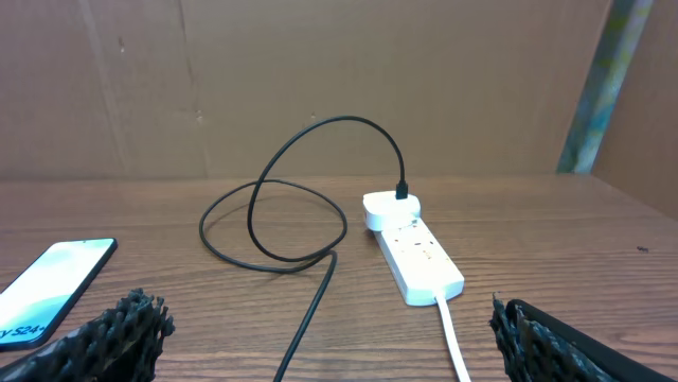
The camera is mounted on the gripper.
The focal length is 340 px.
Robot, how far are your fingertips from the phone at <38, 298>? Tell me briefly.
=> The separation between the fingertips and the phone at <38, 298> measures 38.7 centimeters.
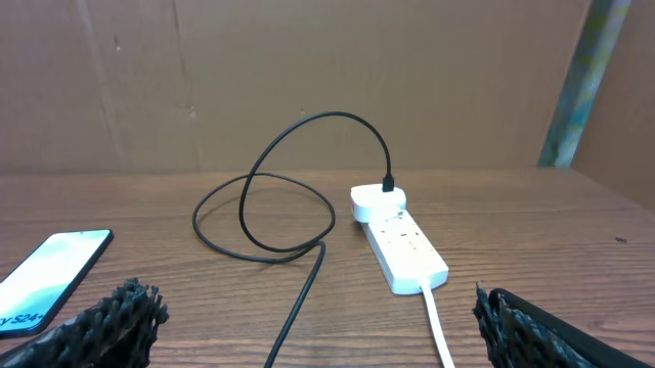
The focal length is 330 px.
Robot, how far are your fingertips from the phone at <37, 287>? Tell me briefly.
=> The separation between the fingertips and the phone at <37, 287> measures 38.7 centimeters.
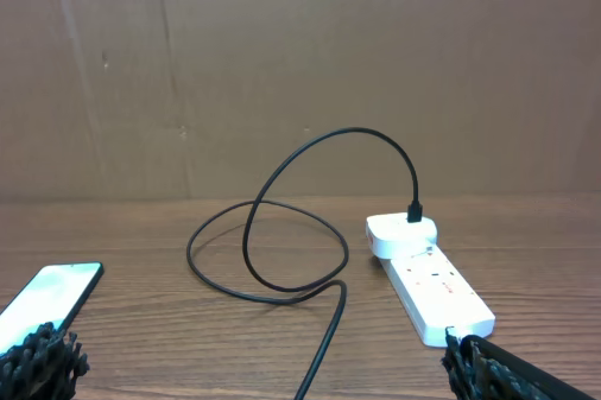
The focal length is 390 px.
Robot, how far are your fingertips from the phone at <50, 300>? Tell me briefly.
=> The separation between the fingertips and the phone at <50, 300> measures 38.3 centimeters.
